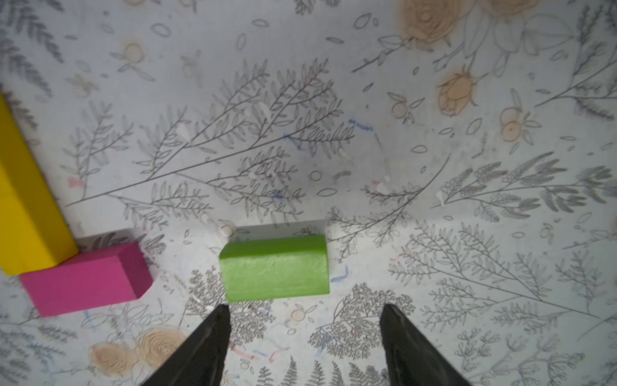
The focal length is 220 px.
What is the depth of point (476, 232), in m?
0.133
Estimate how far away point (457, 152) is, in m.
0.121
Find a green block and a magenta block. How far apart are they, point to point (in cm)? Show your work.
Green block: pixel (281, 267), depth ≈ 12.1 cm
Magenta block: pixel (106, 276), depth ≈ 12.1 cm
Difference in the image plane ≈ 9.9 cm
Depth difference = 12.1 - 12.1 = 0.0 cm
Total distance = √(difference in the image plane² + depth difference²) = √(9.9² + 0.0²) = 9.9 cm
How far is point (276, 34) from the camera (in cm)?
10.5
